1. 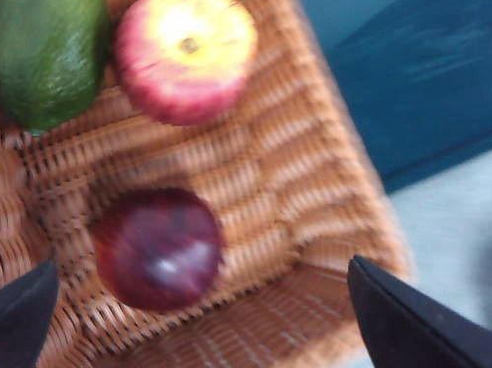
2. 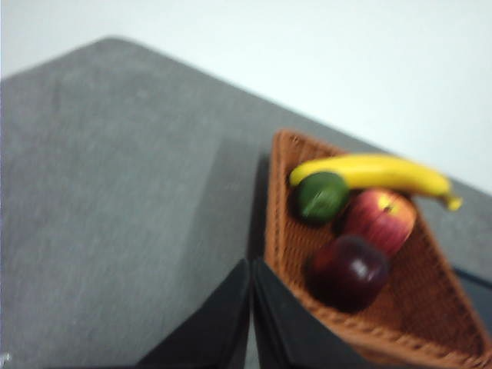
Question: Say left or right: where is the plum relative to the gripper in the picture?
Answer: Right

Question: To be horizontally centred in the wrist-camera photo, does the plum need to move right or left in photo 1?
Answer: Right

